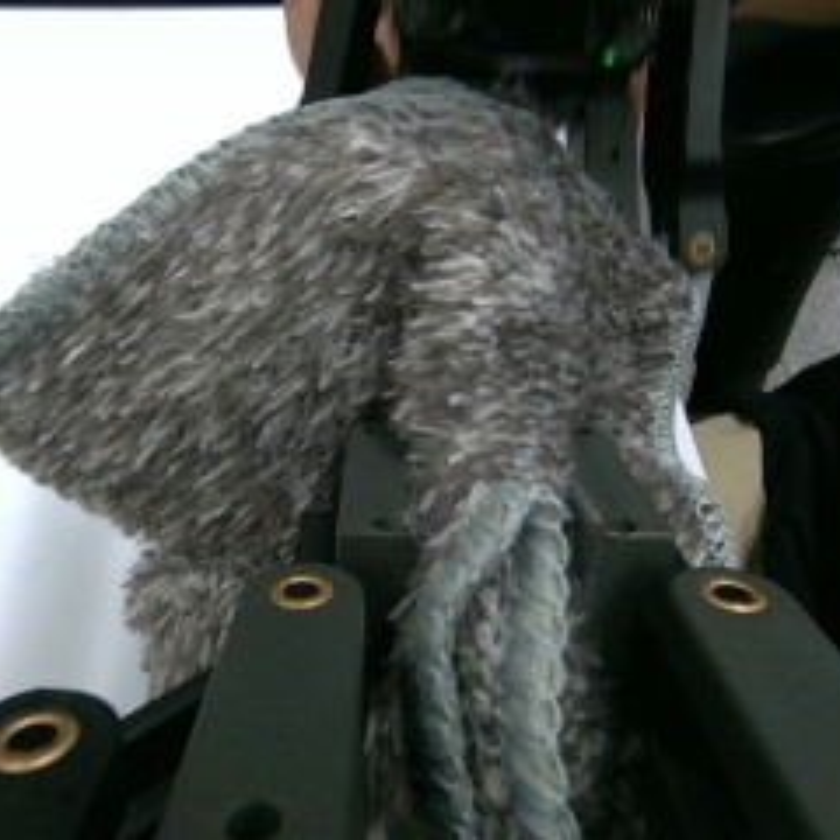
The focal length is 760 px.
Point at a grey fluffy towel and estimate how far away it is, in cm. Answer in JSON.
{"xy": [383, 257], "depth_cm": 9.5}
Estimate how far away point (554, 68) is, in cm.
15.2
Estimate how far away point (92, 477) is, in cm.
10.5
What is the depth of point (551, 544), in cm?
8.1
